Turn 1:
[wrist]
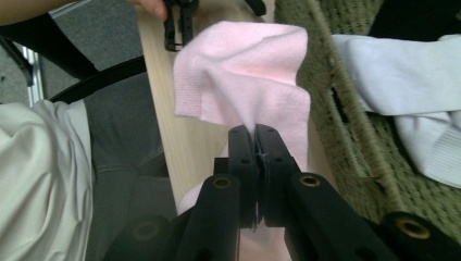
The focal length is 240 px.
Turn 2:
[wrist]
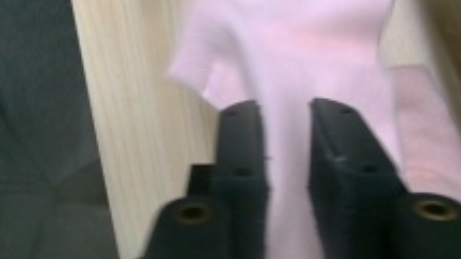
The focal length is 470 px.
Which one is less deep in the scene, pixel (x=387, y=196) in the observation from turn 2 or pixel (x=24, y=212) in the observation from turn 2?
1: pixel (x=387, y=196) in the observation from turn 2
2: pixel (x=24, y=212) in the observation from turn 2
1
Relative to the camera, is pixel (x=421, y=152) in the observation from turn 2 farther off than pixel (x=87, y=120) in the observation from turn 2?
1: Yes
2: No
2
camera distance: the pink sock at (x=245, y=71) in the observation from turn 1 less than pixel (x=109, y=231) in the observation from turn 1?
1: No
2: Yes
2
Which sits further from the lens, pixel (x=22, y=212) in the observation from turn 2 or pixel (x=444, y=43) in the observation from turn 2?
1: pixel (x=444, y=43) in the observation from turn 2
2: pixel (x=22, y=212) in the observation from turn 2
2
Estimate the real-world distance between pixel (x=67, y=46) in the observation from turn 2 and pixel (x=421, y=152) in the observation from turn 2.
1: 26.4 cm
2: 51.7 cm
1
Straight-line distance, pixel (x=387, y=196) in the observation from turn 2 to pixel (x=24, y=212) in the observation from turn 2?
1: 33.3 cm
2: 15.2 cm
1
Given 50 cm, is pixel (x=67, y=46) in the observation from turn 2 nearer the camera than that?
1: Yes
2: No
1
